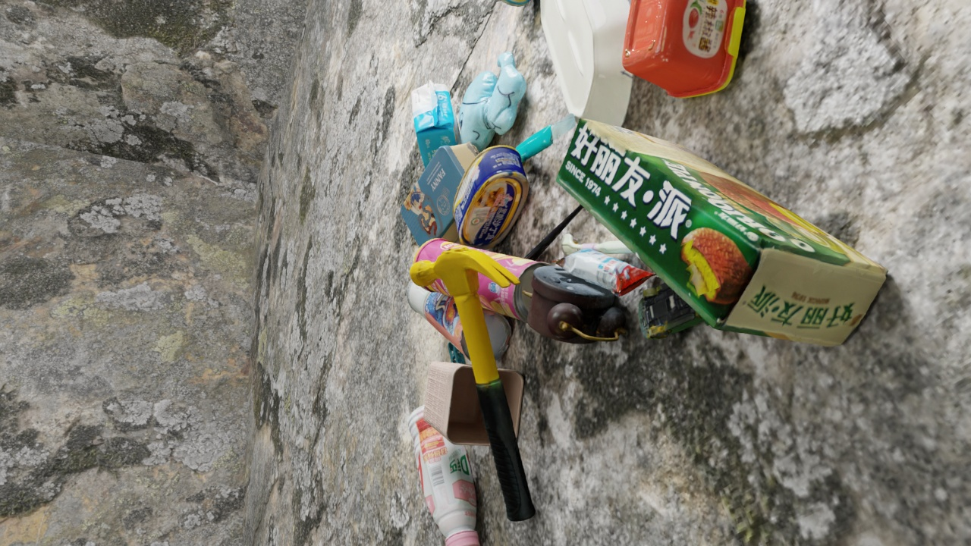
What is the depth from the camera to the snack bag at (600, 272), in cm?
65.4
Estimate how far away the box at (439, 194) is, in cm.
99.3
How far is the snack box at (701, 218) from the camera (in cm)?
51.2
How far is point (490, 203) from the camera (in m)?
0.85
